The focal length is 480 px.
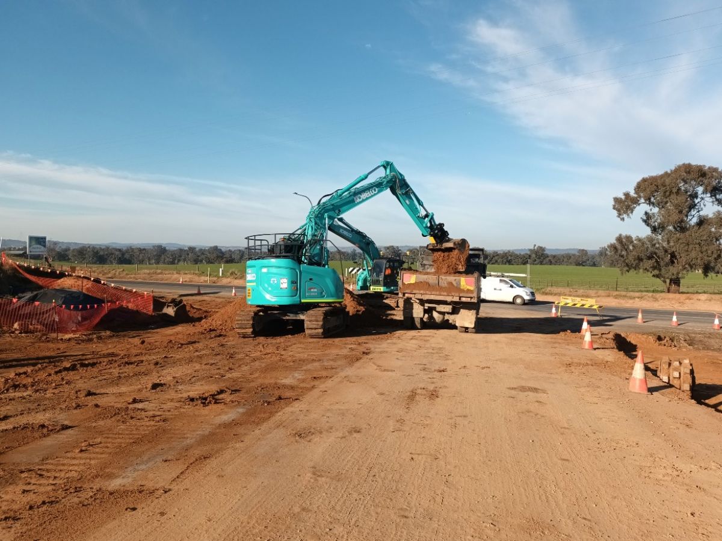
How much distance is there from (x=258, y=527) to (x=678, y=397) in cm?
806

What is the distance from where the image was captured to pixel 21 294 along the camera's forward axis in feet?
67.9

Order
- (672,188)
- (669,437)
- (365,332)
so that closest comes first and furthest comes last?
(669,437) < (365,332) < (672,188)

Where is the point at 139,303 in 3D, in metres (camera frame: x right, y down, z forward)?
(-9.18, 1.36, 19.75)

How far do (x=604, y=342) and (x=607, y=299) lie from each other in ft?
74.8

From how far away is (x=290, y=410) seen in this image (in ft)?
23.1

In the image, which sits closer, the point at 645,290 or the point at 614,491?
the point at 614,491

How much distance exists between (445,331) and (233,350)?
7.40 metres

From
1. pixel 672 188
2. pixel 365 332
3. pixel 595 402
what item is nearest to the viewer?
pixel 595 402

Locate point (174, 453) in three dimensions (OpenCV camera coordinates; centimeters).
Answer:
(-208, 204, 532)

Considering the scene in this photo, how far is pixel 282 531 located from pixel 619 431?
486 cm

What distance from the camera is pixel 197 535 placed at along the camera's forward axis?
371 centimetres

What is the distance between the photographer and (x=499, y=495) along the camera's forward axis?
451 cm

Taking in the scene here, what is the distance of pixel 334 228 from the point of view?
62.8 feet

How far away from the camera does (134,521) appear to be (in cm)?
390

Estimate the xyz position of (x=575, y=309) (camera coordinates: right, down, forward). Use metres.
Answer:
(13.25, 2.40, 29.48)

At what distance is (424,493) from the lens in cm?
452

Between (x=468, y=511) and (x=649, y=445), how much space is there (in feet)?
10.5

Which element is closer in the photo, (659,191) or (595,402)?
(595,402)

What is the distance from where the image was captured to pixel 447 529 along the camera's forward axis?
153 inches

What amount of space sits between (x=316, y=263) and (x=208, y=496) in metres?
10.9

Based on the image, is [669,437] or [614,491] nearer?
[614,491]

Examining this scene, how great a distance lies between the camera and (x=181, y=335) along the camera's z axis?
1456cm
